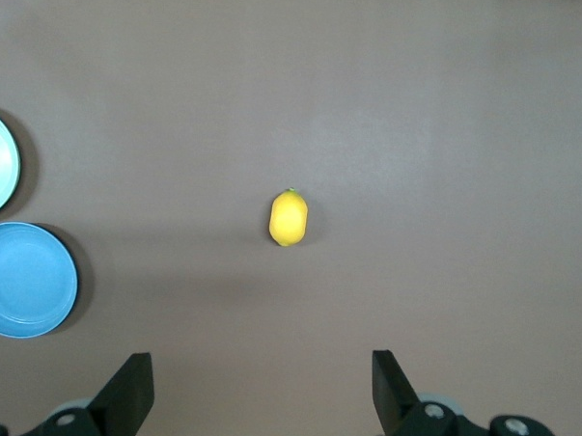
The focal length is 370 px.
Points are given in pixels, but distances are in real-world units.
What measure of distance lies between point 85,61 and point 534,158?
29.78 inches

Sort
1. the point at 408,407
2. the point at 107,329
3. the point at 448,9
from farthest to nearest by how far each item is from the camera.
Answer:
1. the point at 107,329
2. the point at 448,9
3. the point at 408,407

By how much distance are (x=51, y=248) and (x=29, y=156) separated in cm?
16.0

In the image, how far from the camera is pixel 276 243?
633mm

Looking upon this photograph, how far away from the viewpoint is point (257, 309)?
0.64 metres

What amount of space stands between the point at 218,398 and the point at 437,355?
0.39 meters

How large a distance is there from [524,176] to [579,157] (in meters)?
0.09

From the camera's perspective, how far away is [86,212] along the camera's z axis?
631 millimetres

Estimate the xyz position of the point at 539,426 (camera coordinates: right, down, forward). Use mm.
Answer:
(64, 54, 96)

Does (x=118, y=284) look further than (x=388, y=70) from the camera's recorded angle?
Yes

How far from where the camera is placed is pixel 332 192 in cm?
62.3

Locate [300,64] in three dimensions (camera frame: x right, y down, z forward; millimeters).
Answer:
(16, -249, 604)

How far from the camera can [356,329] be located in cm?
64.3

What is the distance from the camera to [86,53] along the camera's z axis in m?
0.61

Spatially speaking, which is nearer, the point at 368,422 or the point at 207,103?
the point at 207,103

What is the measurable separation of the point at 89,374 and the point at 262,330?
1.059 ft

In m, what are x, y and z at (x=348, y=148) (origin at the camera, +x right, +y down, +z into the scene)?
(0.095, -0.115, 0.616)

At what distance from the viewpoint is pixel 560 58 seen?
1.960 feet

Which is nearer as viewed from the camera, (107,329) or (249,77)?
(249,77)

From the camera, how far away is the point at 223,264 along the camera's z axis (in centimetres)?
63.7

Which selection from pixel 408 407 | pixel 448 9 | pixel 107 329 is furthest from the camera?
pixel 107 329

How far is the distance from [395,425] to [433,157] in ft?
1.85

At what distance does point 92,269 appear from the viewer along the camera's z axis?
2.101 ft
